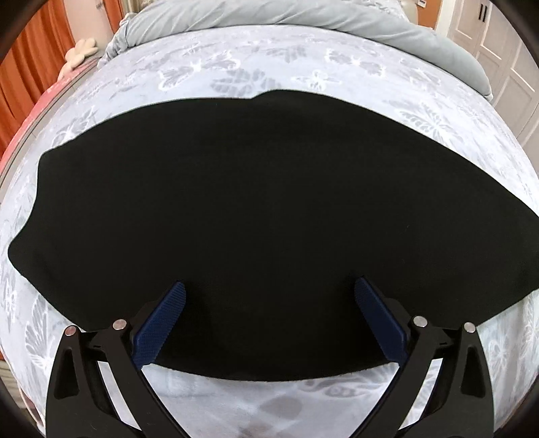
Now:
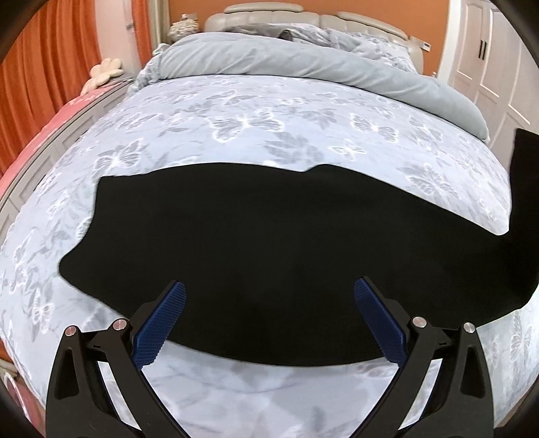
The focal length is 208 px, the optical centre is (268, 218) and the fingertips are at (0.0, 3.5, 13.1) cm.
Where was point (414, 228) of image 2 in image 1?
[408, 170]
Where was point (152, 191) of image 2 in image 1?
[87, 156]
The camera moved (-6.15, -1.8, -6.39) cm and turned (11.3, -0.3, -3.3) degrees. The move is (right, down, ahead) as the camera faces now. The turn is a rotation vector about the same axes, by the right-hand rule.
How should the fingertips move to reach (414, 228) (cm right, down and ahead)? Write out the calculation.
In image 1: (408, 170)
Lens distortion: too large to triangulate
Depth: about 21.1 cm
Right of the camera: about 18.2 cm
Down from the camera: about 1.2 cm
From the fingertips = (right, down, depth) - fingertips = (18.2, 1.2, 21.1) - (0.0, 3.5, 13.1) = (18.2, -2.3, 8.0) cm
Would the fingertips close on that exact spot? no
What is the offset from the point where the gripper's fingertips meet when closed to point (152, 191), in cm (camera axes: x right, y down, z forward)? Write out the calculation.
In image 1: (87, 156)
Lens distortion: too large to triangulate
Depth: about 23.6 cm
Right of the camera: about -14.9 cm
Down from the camera: about -3.5 cm
From the fingertips = (right, down, depth) - fingertips = (-14.9, -3.5, 23.6) - (0.0, 3.5, 13.1) = (-14.9, -7.0, 10.5) cm
Would the fingertips close on that exact spot? no
